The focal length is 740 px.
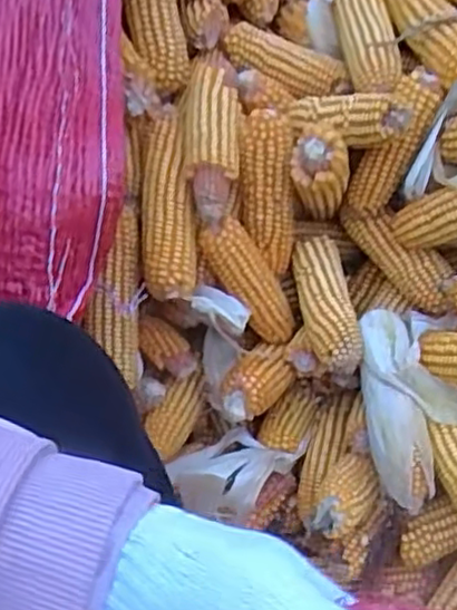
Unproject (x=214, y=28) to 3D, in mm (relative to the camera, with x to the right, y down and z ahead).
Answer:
(-10, -238, 717)

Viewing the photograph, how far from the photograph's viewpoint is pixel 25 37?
0.566 metres

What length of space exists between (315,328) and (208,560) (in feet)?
1.373

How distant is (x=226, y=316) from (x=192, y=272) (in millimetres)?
49

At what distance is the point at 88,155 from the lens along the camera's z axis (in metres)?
0.521

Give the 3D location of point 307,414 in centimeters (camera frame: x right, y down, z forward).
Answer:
(7.6, 10.6, 71.1)

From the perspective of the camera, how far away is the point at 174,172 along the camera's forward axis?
0.640m

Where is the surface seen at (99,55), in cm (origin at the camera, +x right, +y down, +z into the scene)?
(-9.0, -17.3, 58.3)

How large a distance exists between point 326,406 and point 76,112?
0.345m

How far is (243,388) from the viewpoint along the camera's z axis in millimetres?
643

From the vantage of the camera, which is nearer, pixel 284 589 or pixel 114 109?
pixel 284 589

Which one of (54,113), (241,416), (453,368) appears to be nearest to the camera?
(54,113)

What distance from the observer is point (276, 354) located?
673 millimetres

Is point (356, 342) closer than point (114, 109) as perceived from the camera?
No

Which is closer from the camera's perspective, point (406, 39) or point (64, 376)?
point (64, 376)

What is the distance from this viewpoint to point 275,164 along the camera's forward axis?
62.6cm

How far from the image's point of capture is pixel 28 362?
0.377m

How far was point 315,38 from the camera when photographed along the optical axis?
0.691 m

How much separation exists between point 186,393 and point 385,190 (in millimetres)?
252

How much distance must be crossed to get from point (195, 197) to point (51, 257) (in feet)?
0.489

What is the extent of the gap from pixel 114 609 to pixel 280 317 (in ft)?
1.480

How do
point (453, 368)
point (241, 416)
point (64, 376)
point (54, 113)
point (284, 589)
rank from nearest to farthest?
1. point (284, 589)
2. point (64, 376)
3. point (54, 113)
4. point (453, 368)
5. point (241, 416)

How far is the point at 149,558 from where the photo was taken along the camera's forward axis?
22.7cm
